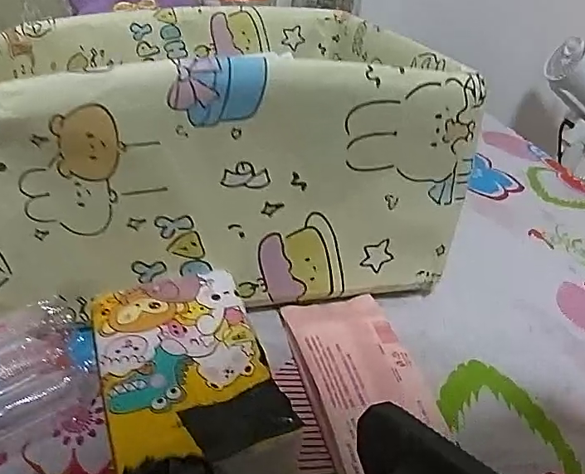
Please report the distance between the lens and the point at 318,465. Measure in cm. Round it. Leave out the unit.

14

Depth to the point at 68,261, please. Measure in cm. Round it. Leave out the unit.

16

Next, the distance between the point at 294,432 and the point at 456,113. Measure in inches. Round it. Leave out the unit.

5

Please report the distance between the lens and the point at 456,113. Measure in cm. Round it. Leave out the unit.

17

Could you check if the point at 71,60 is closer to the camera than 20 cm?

nope

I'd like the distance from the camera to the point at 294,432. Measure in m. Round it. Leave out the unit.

0.13

